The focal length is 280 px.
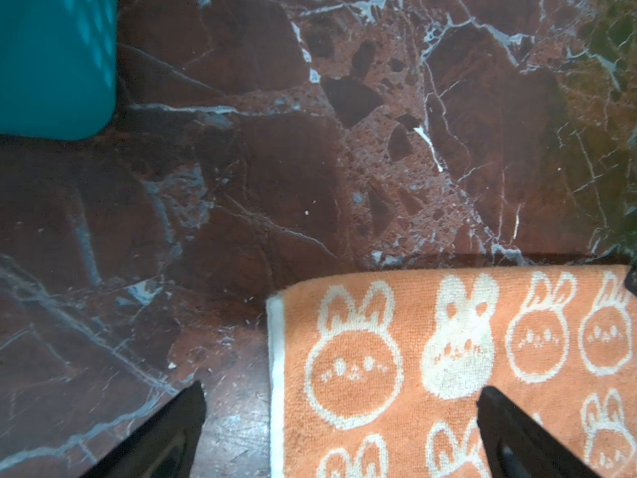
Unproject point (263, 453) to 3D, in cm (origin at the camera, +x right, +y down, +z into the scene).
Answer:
(-2.6, 9.7, 13.8)

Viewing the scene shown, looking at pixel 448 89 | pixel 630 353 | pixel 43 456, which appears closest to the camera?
pixel 43 456

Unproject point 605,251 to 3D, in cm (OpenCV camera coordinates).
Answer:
(19.8, 0.8, 18.0)

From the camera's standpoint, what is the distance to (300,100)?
13.9 centimetres

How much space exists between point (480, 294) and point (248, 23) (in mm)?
170

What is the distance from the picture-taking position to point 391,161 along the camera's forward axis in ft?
0.49

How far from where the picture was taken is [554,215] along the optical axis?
0.560 feet

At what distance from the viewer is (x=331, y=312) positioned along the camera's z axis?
0.438 ft

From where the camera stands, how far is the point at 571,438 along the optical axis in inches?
6.53

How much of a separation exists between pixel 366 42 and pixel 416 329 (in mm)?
140

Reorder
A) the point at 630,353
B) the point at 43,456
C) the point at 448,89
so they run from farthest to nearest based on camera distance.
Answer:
the point at 630,353, the point at 448,89, the point at 43,456

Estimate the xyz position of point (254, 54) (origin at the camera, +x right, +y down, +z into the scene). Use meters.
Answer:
(-0.029, -0.080, 0.135)

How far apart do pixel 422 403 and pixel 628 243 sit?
0.19 metres

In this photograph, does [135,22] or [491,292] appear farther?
[491,292]

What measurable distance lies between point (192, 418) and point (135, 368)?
52mm

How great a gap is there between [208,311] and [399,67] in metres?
0.15

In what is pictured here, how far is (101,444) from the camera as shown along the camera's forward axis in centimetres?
12.5

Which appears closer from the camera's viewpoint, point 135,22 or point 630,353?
point 135,22

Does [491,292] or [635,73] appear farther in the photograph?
[635,73]

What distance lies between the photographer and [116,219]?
4.94 inches

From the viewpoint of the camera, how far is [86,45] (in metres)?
0.08

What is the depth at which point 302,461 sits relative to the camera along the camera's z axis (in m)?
0.13

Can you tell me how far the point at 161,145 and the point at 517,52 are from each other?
20.2 cm
